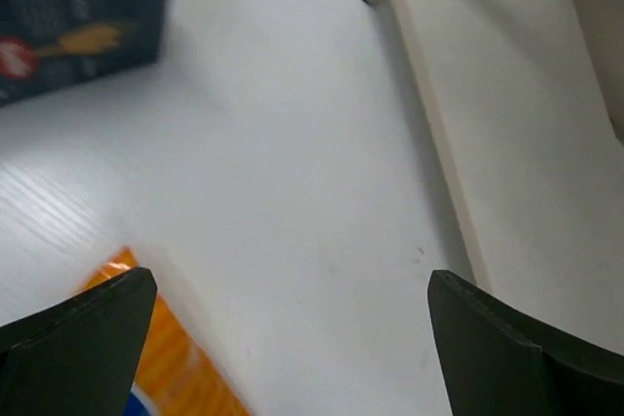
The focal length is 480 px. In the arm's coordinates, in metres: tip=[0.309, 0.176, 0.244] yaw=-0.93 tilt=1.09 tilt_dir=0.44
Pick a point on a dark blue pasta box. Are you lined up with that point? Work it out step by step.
Dark blue pasta box: pixel (20, 12)
Spot straight below the gripper: (193, 296)
Error right in the picture ≈ -0.109 m
Error up in the picture ≈ 0.139 m
Picture right, in the arm's axes = (cos(yaw), sin(yaw)) = (cos(-0.93), sin(-0.93)) = (0.598, -0.802)
Picture up, in the arm's axes = (-sin(yaw), cos(yaw)) = (0.802, 0.598)
Move = error right × picture right + error up × picture up = -0.109 × (0.598, -0.802) + 0.139 × (0.802, 0.598) = (0.046, 0.171) m
New position = tip + move = (0.309, 0.176) + (0.046, 0.171) = (0.355, 0.347) m
Distance to move = √(0.046² + 0.171²) = 0.177 m
Lined up (within 0.02 m)? 0.177 ≥ 0.02, so no
